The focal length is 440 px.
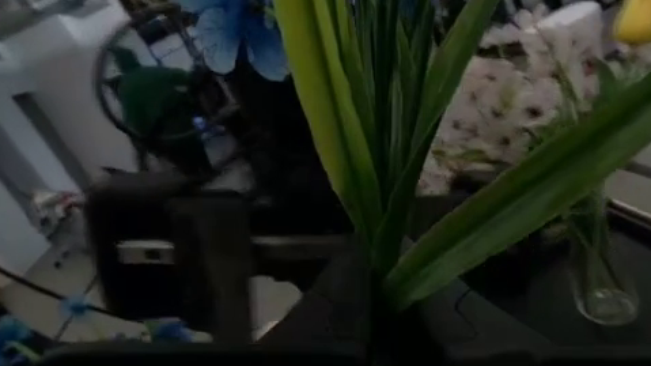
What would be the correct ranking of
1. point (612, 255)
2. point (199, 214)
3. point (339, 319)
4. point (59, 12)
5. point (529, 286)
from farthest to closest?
point (59, 12) > point (529, 286) > point (612, 255) > point (199, 214) > point (339, 319)

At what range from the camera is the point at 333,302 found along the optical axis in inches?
2.71

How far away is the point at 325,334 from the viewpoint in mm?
60

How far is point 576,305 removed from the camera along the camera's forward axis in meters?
0.498

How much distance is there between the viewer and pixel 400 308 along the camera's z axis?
77mm

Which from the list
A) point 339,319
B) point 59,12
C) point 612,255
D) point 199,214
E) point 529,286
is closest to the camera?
point 339,319

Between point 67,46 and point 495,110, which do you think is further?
point 67,46

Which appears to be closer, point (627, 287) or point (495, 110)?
point (495, 110)

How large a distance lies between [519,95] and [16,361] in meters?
0.471

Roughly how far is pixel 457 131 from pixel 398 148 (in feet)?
0.976

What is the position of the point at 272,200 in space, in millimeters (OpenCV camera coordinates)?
(-23, 8, 193)

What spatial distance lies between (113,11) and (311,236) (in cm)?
574.5

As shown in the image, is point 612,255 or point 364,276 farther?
point 612,255

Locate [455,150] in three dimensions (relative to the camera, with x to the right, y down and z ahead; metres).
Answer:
(0.114, -0.029, 0.379)

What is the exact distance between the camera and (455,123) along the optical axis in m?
0.370

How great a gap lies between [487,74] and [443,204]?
0.224 meters

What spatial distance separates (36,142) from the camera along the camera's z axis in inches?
200.34

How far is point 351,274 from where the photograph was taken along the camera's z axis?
0.080 metres

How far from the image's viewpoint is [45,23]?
15.992ft

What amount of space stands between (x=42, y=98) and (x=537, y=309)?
5.822 metres

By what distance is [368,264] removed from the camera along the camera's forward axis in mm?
85

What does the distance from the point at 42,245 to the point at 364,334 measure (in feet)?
19.904

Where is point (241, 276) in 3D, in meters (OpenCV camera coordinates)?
(-0.035, 0.039, 0.185)
